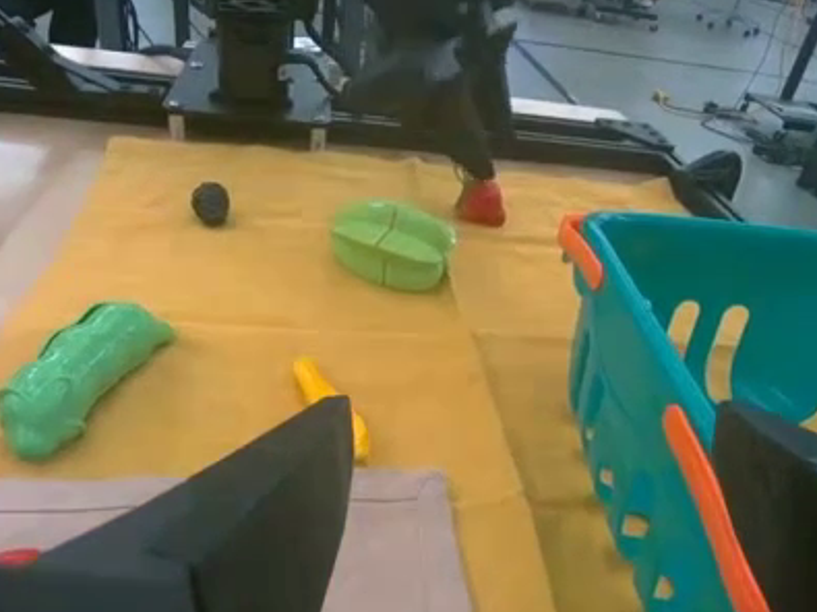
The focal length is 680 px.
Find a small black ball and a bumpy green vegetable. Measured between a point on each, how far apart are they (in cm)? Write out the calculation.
Small black ball: at (207, 195), depth ~ 40.5 cm
Bumpy green vegetable: at (98, 348), depth ~ 27.4 cm
Offset across the image ~ 8.9 cm
Depth offset = 40.5 - 27.4 = 13.1 cm
Straight-line distance = sqrt(offset across the image**2 + depth offset**2) = sqrt(8.9**2 + 13.1**2) = 15.8 cm
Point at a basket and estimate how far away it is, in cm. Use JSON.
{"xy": [787, 319], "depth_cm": 33.0}
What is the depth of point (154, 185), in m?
0.438
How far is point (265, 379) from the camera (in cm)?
30.6
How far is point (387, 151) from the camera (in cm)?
55.2
